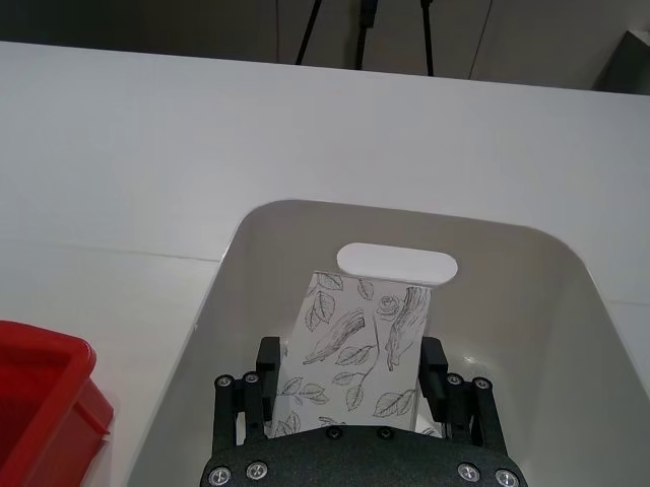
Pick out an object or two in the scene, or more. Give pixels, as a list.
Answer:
- beige tub [304,208]
- upright white patterned box [361,326]

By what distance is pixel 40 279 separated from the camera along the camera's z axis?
0.370 m

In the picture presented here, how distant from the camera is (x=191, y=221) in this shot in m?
0.432

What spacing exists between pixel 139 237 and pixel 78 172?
0.143m

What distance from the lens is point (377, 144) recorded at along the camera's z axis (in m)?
0.546

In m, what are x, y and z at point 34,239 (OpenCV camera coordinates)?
(-0.298, -0.006, 0.402)

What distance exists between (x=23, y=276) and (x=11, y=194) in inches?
5.15

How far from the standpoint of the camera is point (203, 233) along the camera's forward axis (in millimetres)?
421

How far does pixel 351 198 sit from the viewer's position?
46.8cm

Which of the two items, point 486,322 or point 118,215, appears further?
point 118,215

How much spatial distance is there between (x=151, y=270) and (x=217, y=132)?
242 mm

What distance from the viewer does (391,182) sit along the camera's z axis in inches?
19.51

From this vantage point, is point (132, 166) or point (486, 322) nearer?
point (486, 322)

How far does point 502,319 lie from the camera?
0.298m

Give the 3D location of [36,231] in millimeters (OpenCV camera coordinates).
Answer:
(-301, -15, 409)

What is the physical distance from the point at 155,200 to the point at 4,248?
0.492 feet

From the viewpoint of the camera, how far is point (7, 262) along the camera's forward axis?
1.253ft
